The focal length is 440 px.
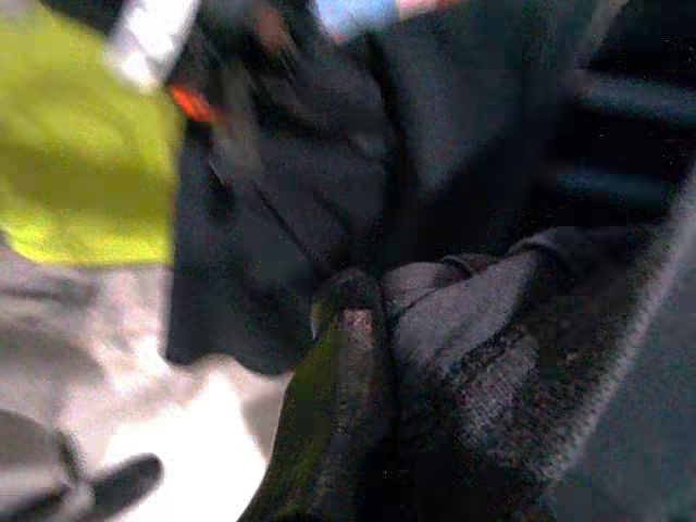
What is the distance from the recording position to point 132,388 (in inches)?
28.36

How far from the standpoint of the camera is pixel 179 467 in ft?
2.18

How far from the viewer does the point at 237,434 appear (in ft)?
2.30

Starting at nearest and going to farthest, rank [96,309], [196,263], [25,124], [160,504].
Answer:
[196,263], [25,124], [160,504], [96,309]

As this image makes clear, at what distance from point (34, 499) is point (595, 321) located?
0.44 m

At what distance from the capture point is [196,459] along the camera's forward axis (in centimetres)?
67.3

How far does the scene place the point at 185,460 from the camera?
67.0 cm

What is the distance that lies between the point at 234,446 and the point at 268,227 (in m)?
0.58

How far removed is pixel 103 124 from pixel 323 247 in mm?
427

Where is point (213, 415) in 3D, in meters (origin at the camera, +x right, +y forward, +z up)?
(-0.215, 0.712, -0.256)

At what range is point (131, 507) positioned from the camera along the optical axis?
22.92 inches

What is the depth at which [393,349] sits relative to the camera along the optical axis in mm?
73

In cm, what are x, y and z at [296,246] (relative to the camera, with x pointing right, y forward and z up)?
(-2.5, 22.0, 0.6)

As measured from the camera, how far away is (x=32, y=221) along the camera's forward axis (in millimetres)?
516

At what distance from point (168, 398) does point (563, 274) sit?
756mm

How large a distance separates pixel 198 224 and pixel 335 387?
18.3 centimetres

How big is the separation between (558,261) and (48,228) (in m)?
0.61

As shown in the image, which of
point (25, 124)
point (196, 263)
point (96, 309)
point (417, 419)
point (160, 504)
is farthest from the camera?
point (96, 309)

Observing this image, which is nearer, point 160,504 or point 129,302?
point 160,504

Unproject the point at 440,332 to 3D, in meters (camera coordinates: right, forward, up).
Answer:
(0.015, 0.071, -0.012)

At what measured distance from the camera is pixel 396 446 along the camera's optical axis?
0.06m

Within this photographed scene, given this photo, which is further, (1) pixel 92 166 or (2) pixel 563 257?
(1) pixel 92 166
